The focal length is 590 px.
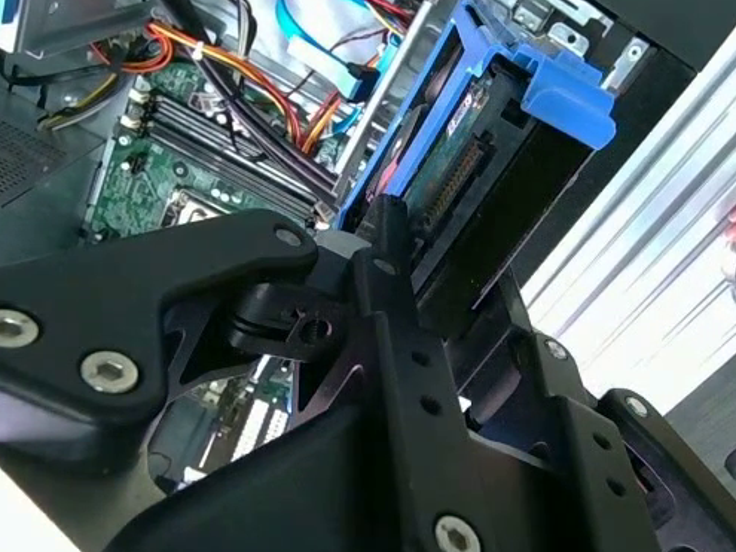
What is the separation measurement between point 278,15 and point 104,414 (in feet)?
0.691

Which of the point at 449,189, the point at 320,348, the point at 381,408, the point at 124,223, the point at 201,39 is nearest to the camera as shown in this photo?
the point at 381,408

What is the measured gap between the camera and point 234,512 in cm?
6.3

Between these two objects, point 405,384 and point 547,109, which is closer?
point 405,384

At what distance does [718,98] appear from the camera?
1.274ft

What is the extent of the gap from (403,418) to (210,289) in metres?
0.038

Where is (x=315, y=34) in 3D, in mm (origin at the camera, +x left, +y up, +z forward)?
(34, 160, 396)

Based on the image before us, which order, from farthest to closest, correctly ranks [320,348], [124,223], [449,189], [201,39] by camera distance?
[124,223]
[201,39]
[449,189]
[320,348]

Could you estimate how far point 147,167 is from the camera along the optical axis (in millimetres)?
442

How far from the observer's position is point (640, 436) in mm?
109

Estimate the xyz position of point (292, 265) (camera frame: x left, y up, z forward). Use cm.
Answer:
(1.4, 0.2, 10.8)

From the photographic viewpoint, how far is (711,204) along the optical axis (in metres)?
0.423

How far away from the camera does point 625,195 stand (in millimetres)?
428

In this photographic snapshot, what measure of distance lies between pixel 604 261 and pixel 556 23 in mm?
264

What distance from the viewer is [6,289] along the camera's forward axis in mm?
73

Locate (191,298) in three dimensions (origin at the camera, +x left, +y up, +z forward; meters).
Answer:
(0.027, -0.003, 0.091)

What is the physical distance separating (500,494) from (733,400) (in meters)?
1.728

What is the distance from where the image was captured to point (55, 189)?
40.1 cm

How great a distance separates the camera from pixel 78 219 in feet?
1.540

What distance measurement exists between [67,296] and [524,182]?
0.089 m

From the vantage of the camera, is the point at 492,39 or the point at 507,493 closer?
the point at 507,493

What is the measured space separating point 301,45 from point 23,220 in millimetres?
246

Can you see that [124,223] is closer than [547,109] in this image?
No
